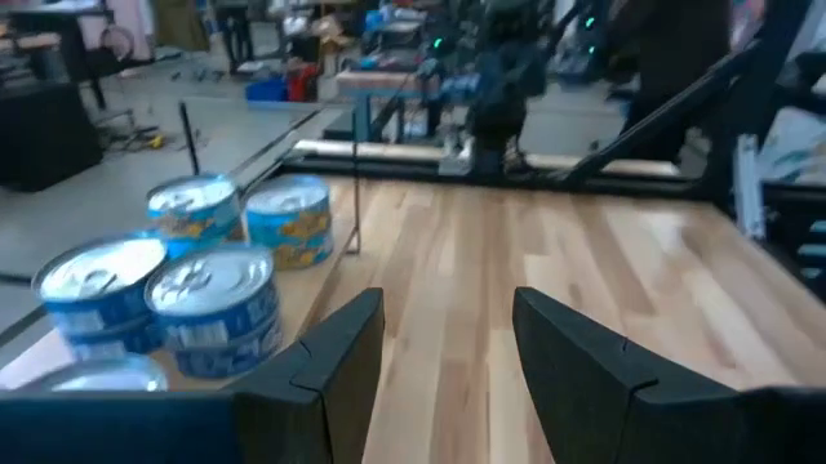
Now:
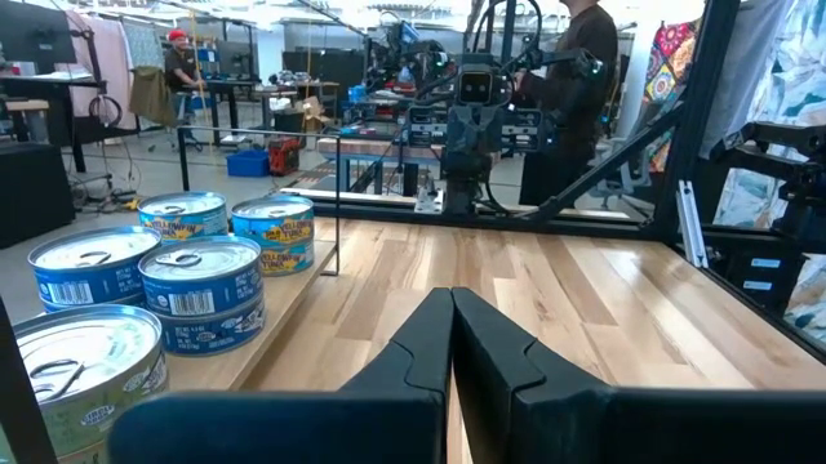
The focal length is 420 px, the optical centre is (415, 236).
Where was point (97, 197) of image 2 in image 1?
[121, 135]
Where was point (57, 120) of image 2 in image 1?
[71, 54]
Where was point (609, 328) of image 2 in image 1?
[649, 317]
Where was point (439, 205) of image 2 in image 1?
[465, 164]
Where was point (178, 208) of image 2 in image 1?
[187, 197]
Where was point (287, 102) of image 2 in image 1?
[302, 23]
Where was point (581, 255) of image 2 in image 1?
[621, 224]
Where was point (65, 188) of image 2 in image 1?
[87, 128]
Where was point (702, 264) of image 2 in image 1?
[756, 234]
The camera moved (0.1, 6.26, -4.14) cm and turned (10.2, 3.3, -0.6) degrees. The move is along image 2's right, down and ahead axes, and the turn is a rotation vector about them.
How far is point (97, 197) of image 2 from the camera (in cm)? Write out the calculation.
In image 1: (121, 135)
Lens distortion: small
Without the rotation = (121, 135) rotated by (-10.2, -3.3, 0.6) degrees = (93, 206)
Shift in y = 206 - 197 = 9 px, too small to triangulate
Estimated depth ~ 342.6 cm
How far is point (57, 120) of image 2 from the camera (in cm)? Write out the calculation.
In image 1: (71, 54)
Lens distortion: small
Without the rotation = (71, 54) rotated by (-10.2, -3.3, 0.6) degrees = (53, 127)
Shift in y = 127 - 120 = 7 px, too small to triangulate
Estimated depth ~ 340.8 cm
